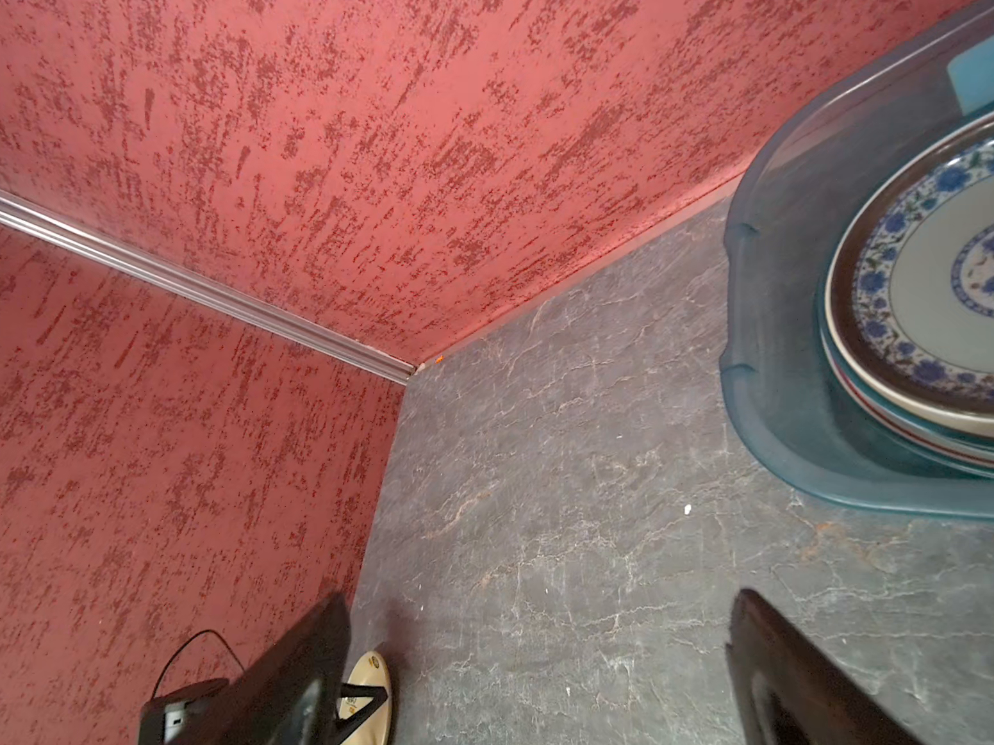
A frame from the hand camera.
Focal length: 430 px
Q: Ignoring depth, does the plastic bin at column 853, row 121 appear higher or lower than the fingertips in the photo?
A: In the photo, the plastic bin at column 853, row 121 appears higher than the fingertips.
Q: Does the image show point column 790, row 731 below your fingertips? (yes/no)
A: Yes.
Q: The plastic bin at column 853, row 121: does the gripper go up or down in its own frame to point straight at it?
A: Go up.
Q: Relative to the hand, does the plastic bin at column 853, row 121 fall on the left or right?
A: Going by the photo, right.
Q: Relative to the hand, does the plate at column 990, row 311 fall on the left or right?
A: Going by the photo, right.
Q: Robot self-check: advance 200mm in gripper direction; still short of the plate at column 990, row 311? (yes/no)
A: no
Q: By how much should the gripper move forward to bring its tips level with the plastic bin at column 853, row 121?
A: Approximately 9.6in.
